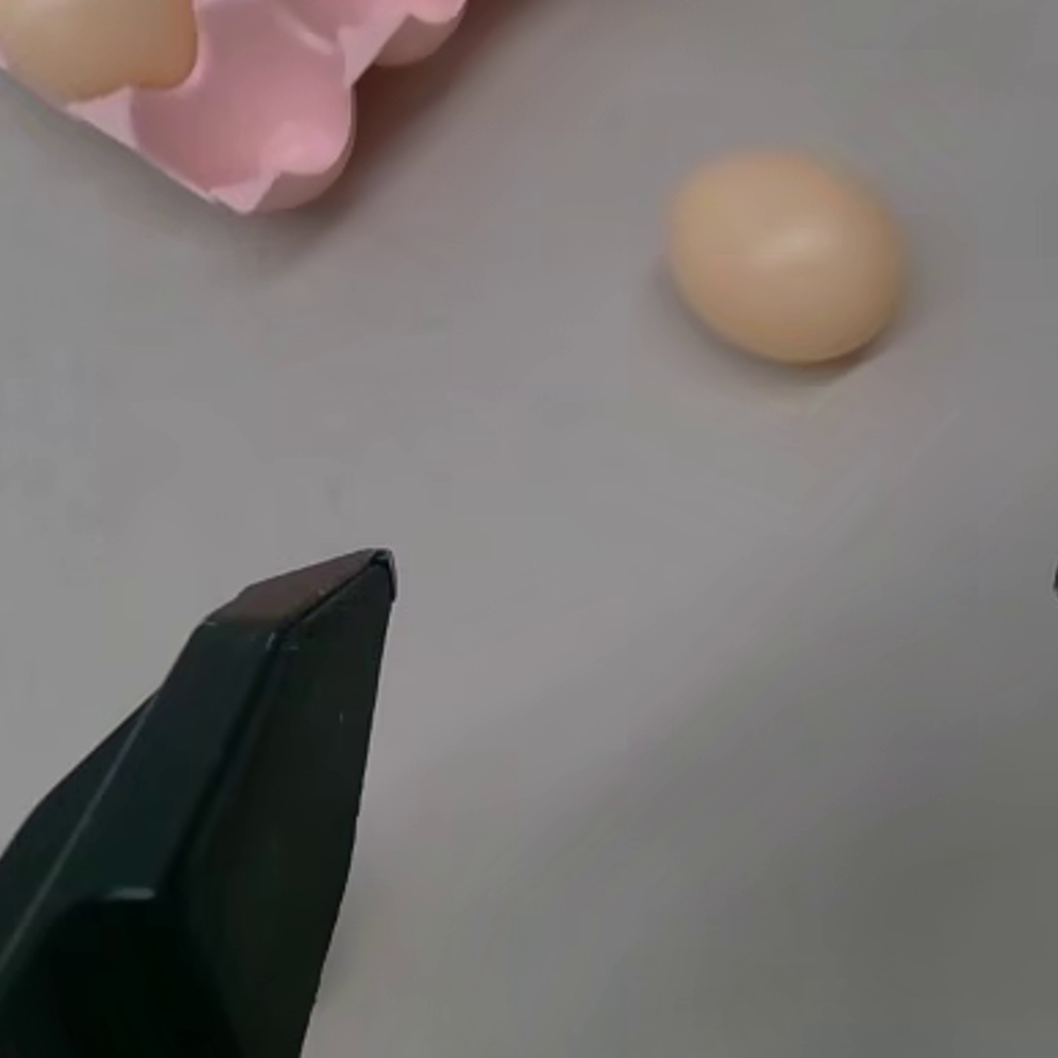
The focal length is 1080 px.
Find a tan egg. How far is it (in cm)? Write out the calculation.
Location: (788, 256)
Edges: (670, 259), (905, 259)
Size in pixels = 905 − 670 = 235 px
Real size ≈ 4.4 cm
Depth = focal length × real size ÷ size in pixels = 1080 × 4.4 ÷ 235 = 20.2 cm
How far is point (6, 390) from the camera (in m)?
0.247
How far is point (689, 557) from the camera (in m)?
0.208
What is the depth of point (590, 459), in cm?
21.8
